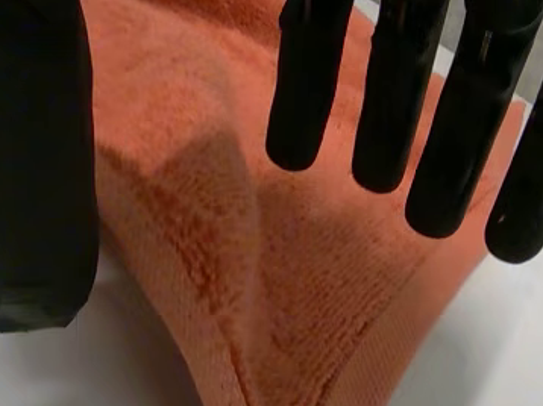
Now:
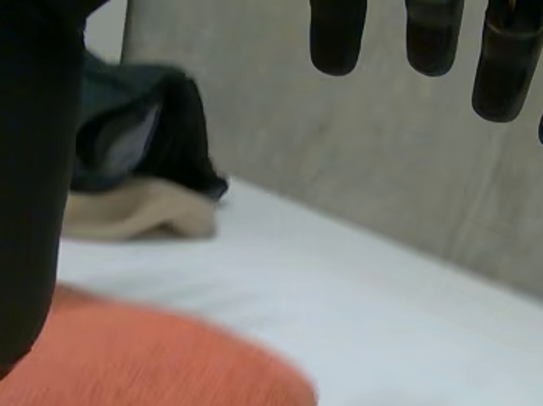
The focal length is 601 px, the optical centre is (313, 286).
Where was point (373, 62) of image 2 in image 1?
out of view
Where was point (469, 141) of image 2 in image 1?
out of view
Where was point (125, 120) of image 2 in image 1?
out of view
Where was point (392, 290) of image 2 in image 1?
out of view
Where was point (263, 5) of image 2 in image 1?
out of view
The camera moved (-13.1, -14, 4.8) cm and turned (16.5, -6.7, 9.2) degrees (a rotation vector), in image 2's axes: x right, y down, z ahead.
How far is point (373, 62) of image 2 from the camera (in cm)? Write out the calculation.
Same point in image 1: out of view, so can't triangulate
Depth ≈ 67.8 cm
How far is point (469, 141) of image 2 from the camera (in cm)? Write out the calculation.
Same point in image 1: out of view, so can't triangulate
Depth ≈ 63.6 cm
